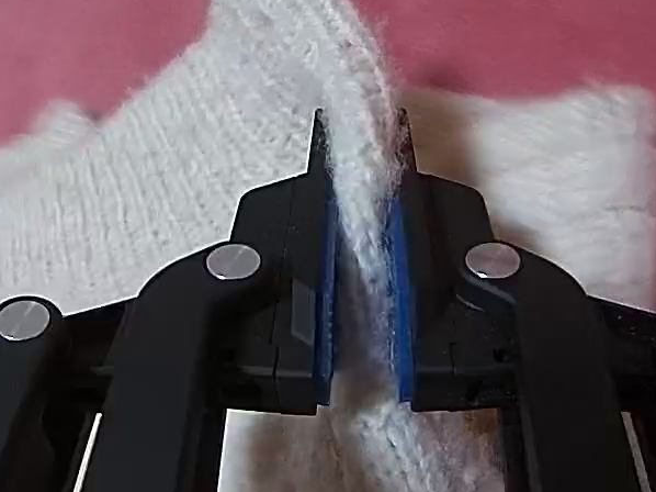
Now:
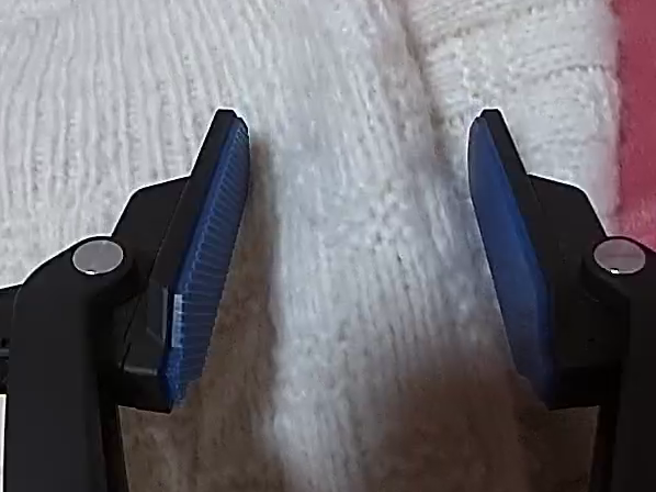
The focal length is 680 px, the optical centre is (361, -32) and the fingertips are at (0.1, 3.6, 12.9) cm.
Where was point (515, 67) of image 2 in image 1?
[554, 204]
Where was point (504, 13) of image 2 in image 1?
[544, 152]
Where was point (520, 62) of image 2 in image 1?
[560, 199]
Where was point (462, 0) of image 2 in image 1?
[500, 137]
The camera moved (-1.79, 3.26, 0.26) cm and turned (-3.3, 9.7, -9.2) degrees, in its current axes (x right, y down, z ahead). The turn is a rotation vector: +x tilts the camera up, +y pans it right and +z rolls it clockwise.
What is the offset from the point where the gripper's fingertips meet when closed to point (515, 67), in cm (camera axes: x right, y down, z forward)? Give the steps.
Same point in image 1: (554, 204)
Lens distortion: too large to triangulate
Depth by eye ≈ 13.5 cm
Right of the camera = (x − centre x) × depth ÷ focal length = (515 − 361) × 13.5 ÷ 680 = 3.1 cm
Down from the camera = (y − centre y) × depth ÷ focal length = (67 − (-32)) × 13.5 ÷ 680 = 2.0 cm
Offset = (right, down, depth) − fingertips = (3.1, 2.0, 13.5) − (0.1, 3.6, 12.9) = (3.0, -1.6, 0.6) cm
Would closing now pinch that exact spot? maybe
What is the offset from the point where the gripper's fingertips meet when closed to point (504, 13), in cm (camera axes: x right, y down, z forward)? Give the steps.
Same point in image 1: (544, 152)
Lens distortion: too large to triangulate
Depth by eye ≈ 14.3 cm
Right of the camera = (x − centre x) × depth ÷ focal length = (504 − 361) × 14.3 ÷ 680 = 3.0 cm
Down from the camera = (y − centre y) × depth ÷ focal length = (13 − (-32)) × 14.3 ÷ 680 = 0.9 cm
Offset = (right, down, depth) − fingertips = (3.0, 0.9, 14.3) − (0.1, 3.6, 12.9) = (2.9, -2.7, 1.4) cm
Would closing now pinch that exact spot? no
